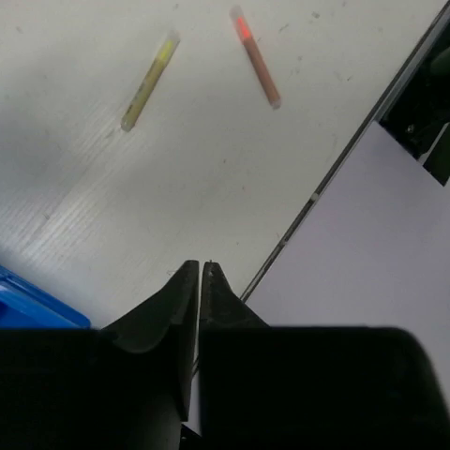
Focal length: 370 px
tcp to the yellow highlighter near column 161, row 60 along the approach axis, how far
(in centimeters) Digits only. 30.1
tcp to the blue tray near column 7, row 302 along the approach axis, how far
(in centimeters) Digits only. 4.3
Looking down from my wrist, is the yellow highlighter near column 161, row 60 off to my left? Yes.
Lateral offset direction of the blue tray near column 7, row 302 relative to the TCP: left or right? left
